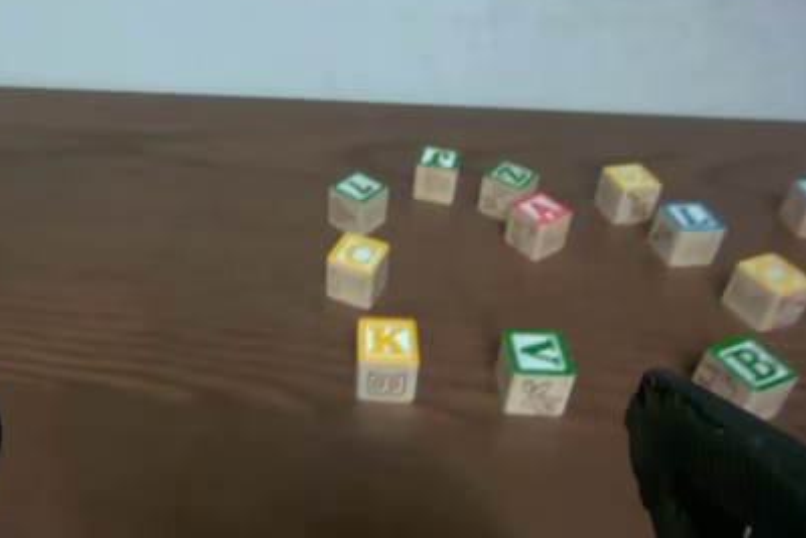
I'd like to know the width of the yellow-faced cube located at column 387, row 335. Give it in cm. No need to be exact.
about 3 centimetres
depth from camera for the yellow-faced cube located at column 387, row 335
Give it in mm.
about 338 millimetres
